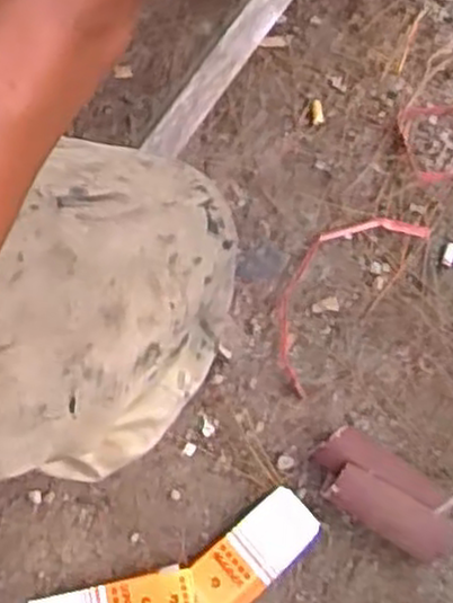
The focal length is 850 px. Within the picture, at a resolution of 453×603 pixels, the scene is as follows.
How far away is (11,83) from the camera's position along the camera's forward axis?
30.2 centimetres

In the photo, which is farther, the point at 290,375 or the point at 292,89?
the point at 292,89

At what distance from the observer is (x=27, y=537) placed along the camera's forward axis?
0.667m

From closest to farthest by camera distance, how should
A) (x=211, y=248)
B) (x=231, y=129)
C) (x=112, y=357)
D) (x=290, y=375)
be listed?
(x=112, y=357) < (x=211, y=248) < (x=290, y=375) < (x=231, y=129)

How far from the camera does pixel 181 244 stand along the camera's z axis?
1.687 ft

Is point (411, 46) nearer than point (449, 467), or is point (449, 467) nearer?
point (449, 467)

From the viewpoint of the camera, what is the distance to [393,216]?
79.0 centimetres

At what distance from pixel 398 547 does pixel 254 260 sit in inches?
10.63

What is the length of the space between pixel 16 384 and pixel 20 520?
0.286m

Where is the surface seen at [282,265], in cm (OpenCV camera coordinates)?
(4.9, -3.2, 76.7)

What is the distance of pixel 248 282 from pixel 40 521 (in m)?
0.270

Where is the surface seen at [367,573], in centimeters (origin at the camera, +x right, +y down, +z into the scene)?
(11.2, 21.6, 68.3)

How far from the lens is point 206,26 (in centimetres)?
84.7

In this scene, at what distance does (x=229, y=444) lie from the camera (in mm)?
710

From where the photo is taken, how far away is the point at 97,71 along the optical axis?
12.87 inches

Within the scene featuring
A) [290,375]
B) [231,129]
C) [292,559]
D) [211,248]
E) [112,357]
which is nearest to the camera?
[112,357]

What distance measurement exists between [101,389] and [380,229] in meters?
0.403

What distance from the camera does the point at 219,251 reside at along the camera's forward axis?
540 millimetres

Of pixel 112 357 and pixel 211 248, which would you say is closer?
pixel 112 357

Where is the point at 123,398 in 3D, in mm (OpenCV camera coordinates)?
(-57, 54, 471)

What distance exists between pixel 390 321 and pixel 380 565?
205 mm

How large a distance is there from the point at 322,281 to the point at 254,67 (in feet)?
0.756

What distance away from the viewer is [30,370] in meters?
0.430
